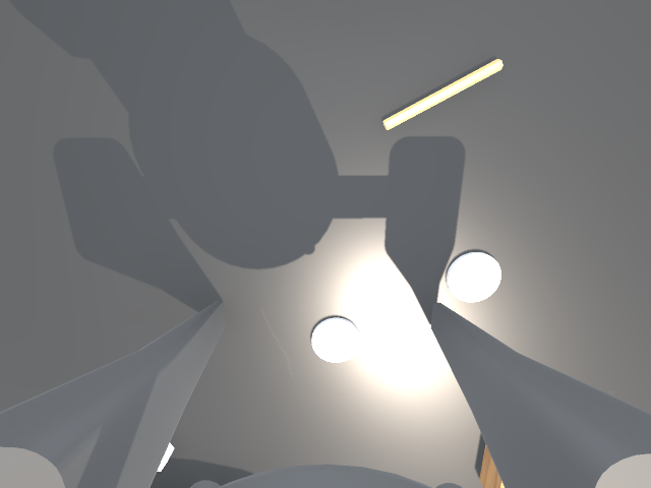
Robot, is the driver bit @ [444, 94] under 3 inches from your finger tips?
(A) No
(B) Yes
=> A
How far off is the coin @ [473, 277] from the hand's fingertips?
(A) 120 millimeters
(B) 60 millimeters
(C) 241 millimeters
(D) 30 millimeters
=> B
